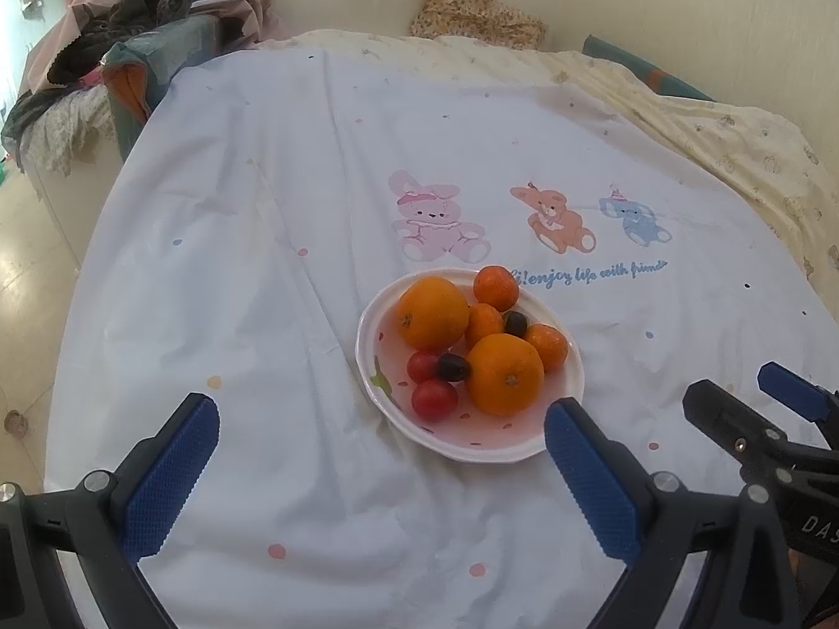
I need the actual distance from the small dark round fruit at [453, 368] to the white sheet at [244, 241], not the on-screen one.
Around 0.236 meters, point to point.
The red tomato at [435, 399] width?
Maybe 0.034 meters.
What depth would a depth sensor at the camera report for the small dark round fruit at [453, 368]?
That's 0.275 meters.
Determine whether the tangerine at [505, 382] or the white sheet at [244, 241] is closer to the camera.
The closer one is the tangerine.
